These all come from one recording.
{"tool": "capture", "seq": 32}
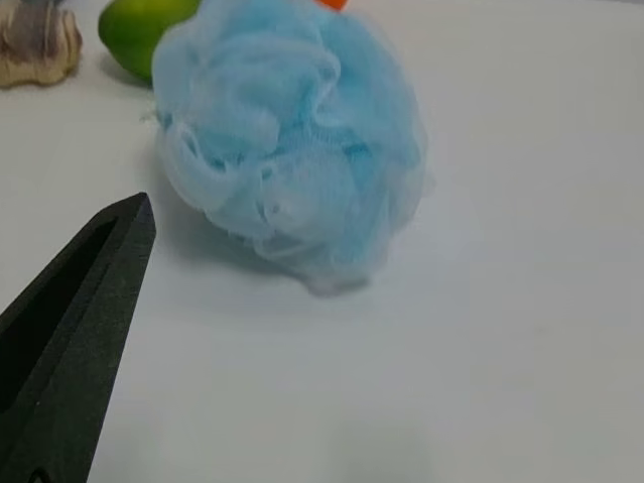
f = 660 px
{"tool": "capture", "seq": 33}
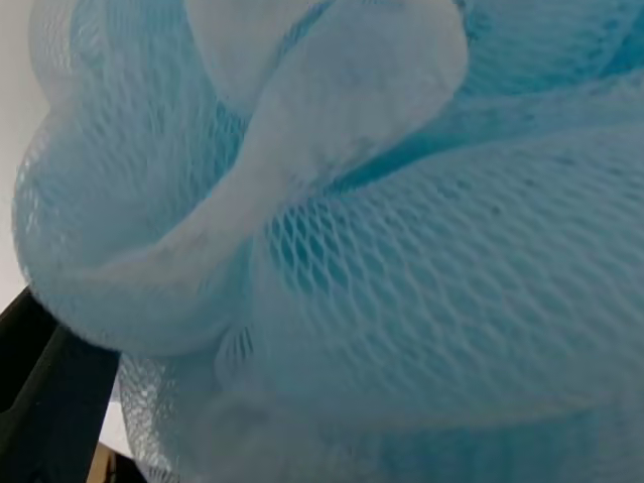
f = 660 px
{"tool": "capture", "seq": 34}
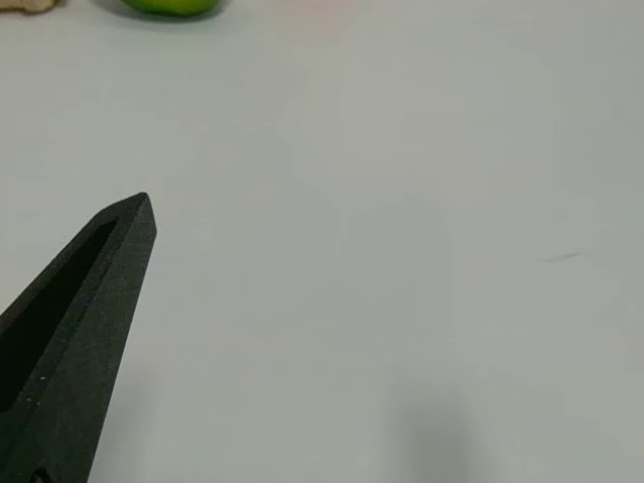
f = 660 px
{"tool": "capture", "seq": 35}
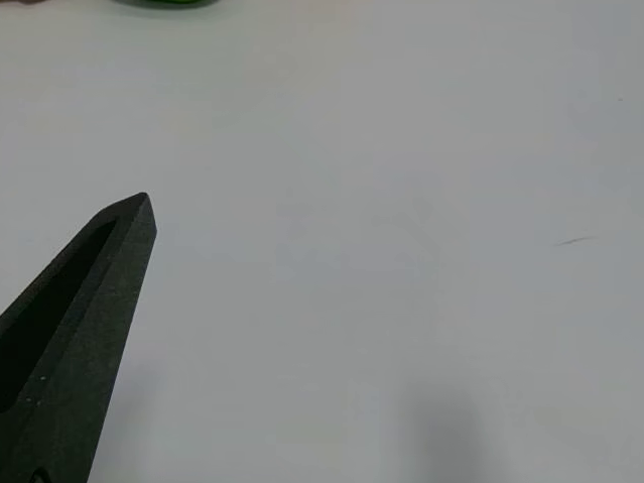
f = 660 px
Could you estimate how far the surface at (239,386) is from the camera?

21.6 cm

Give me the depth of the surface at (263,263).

25.6 cm

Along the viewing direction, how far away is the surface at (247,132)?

31.8 cm

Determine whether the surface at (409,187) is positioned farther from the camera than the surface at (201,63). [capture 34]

no

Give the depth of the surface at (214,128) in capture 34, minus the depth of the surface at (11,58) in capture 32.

-8.6 cm

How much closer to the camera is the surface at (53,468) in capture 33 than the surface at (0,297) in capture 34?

16.2 cm

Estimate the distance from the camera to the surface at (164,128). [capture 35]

31.7 cm

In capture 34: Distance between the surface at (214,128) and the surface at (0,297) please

13.3 cm

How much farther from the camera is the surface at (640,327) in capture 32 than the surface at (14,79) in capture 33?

13.9 cm

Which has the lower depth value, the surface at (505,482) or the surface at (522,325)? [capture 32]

the surface at (505,482)

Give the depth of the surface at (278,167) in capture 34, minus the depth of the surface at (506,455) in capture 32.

4.8 cm

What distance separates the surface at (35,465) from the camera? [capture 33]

7.6 cm

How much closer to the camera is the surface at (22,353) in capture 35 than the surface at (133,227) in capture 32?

2.6 cm

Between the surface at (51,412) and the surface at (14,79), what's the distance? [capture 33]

12.6 cm

